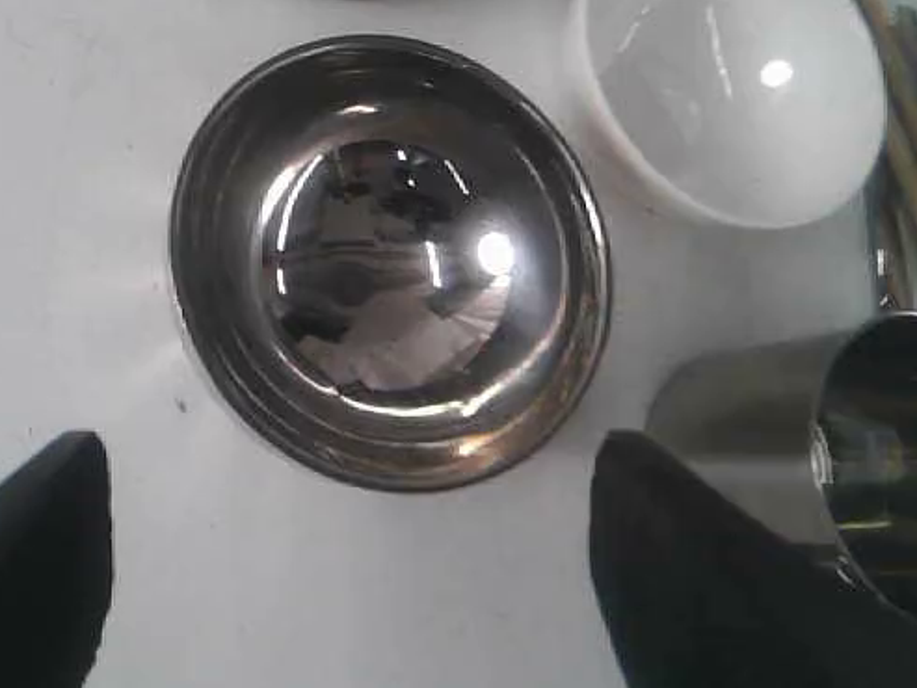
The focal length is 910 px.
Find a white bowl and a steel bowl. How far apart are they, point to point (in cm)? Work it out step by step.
White bowl: pixel (722, 60), depth ~ 36.0 cm
Steel bowl: pixel (391, 246), depth ~ 27.5 cm
Difference across the image ~ 15.2 cm
Depth difference = 36.0 - 27.5 = 8.5 cm
Total distance = sqrt(difference across the image**2 + depth difference**2) = sqrt(15.2**2 + 8.5**2) = 17.4 cm
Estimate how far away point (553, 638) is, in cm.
28.1
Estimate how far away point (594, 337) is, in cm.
25.6
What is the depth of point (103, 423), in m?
0.261
